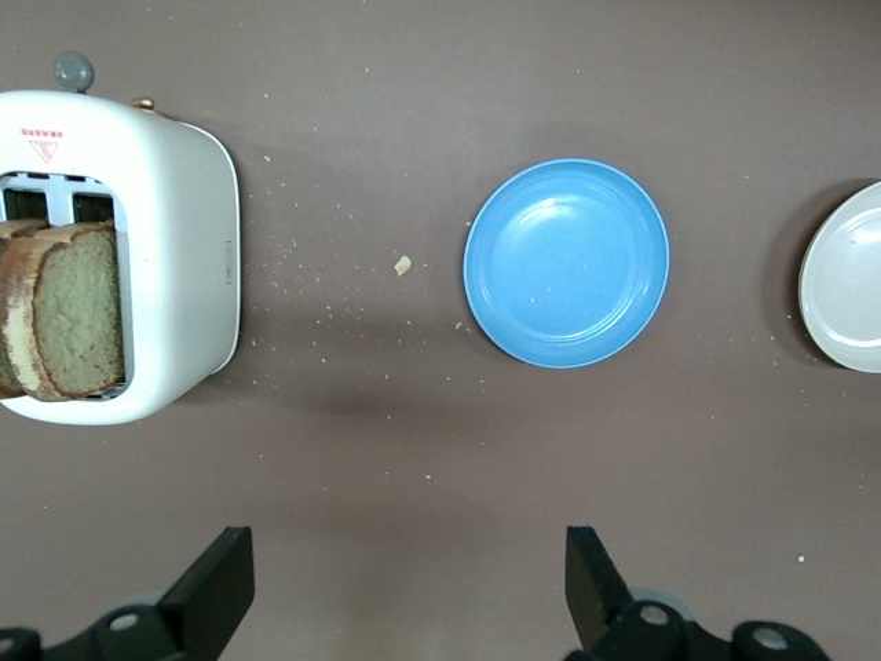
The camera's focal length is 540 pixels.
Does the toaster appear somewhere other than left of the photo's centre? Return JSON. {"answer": "no"}
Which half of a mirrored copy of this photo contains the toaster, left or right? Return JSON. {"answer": "right"}
